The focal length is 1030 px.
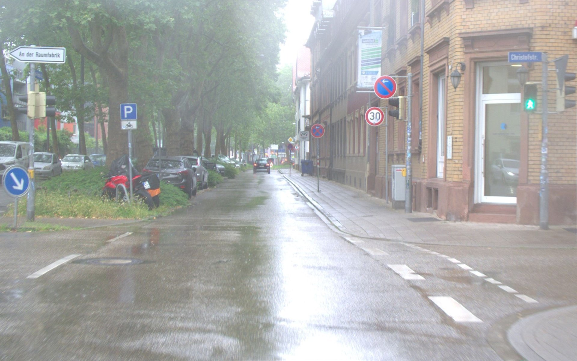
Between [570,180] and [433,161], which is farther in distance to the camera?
[433,161]

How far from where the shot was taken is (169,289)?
11190 millimetres

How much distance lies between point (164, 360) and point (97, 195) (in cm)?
2217

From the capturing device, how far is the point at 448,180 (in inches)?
955

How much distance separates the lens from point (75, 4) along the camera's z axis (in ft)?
86.7

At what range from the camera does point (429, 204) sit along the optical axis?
84.4 feet

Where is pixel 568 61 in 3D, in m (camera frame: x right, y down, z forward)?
(5.67, -2.31, 20.75)

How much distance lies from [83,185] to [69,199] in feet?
10.1

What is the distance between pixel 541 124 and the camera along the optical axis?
823 inches

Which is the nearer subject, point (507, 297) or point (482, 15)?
point (507, 297)

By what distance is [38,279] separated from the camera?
21778 millimetres

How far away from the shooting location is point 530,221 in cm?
2089

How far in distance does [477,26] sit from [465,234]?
4.67 m

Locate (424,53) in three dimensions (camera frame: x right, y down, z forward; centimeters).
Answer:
(378, -334, 2815)

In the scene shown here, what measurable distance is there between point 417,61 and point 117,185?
922cm

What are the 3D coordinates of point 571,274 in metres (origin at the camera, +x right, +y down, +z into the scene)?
(3.72, 1.27, 13.47)

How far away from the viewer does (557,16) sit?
20.7m

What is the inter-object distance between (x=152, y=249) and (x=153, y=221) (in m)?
2.49

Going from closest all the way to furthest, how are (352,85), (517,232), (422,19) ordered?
(517,232) → (422,19) → (352,85)

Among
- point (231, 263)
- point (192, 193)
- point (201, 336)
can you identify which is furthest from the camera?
point (192, 193)

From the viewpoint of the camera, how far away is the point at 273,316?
937 cm

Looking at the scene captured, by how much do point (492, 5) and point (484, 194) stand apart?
3951 millimetres

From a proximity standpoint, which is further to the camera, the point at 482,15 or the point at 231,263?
the point at 482,15
